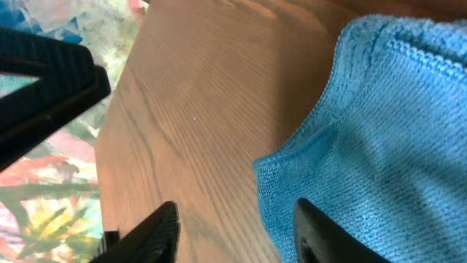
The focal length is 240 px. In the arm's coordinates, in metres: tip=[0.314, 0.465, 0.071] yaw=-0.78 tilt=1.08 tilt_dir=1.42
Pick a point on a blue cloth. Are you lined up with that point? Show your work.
Blue cloth: pixel (372, 158)
Spot straight below the gripper: (327, 218)
Offset right in the image ≈ 0.036 m
Offset up in the image ≈ 0.030 m
Image right, in the arm's axes = (cos(yaw), sin(yaw)) = (cos(-0.78), sin(-0.78)) = (0.711, -0.703)
Image up, in the arm's axes = (-sin(yaw), cos(yaw)) = (0.703, 0.711)
Move = offset right × image right + offset up × image up = 0.036 × (0.711, -0.703) + 0.030 × (0.703, 0.711) = (0.047, -0.004) m
Goal = tip + move = (0.314, 0.465) + (0.047, -0.004) = (0.361, 0.461) m
Length of the move = √(0.047² + (-0.004)²) = 0.047 m
Lined up (within 0.02 m)? 0.047 ≥ 0.02, so no
